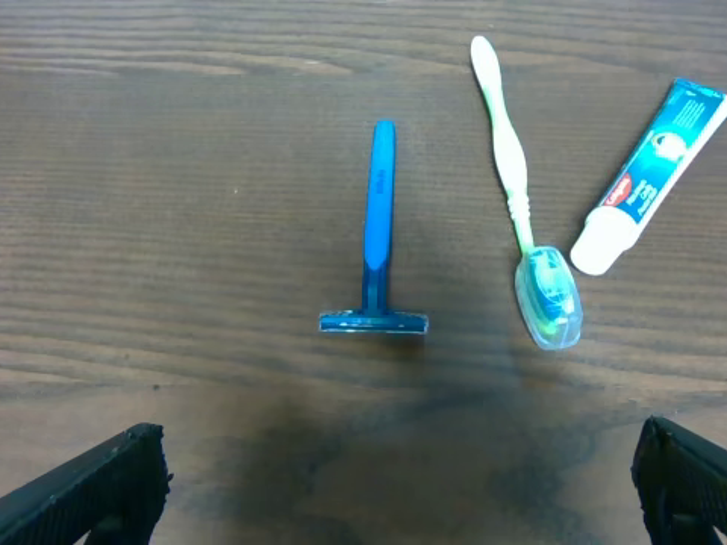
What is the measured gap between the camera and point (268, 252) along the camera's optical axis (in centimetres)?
22.2

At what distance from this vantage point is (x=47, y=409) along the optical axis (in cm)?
19.2

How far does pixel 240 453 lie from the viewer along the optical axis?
0.179 metres

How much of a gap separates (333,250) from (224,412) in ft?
0.265

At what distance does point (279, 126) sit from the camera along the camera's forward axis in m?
0.260

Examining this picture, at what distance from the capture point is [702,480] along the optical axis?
72 millimetres

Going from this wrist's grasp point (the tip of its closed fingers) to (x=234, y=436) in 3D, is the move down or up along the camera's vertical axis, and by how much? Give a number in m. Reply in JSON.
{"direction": "down", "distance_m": 0.026}

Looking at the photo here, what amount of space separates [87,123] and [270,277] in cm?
14.7

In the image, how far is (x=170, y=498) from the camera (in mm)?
173

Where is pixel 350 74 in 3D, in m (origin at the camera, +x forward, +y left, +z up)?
(0.278, 0.007, 0.112)

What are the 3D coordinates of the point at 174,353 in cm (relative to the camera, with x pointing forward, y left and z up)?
(20.1, 7.5, -3.2)

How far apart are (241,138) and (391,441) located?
17.0cm

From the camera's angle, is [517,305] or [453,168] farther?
[453,168]

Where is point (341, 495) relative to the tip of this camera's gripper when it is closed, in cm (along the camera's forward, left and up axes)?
(7.5, 1.2, -4.3)

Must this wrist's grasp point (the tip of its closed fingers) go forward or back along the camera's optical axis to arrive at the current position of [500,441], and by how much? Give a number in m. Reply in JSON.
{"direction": "forward", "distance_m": 0.080}

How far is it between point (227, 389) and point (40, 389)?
7.4cm

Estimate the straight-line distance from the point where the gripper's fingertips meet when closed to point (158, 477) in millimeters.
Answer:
44

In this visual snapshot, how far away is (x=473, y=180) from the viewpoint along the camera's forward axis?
0.235 meters

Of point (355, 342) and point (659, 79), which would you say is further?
point (659, 79)

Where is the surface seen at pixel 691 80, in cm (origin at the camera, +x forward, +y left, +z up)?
(26.1, -18.2, 10.6)

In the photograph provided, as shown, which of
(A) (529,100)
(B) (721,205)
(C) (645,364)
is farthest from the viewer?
(A) (529,100)

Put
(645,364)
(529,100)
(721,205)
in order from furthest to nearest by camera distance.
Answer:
1. (529,100)
2. (721,205)
3. (645,364)

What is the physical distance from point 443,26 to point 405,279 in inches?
6.98

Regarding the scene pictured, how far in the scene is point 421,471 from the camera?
17.2cm

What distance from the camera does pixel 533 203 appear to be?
22.6 cm

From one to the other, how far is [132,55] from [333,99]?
12.9cm

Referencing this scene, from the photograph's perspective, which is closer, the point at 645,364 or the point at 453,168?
the point at 645,364
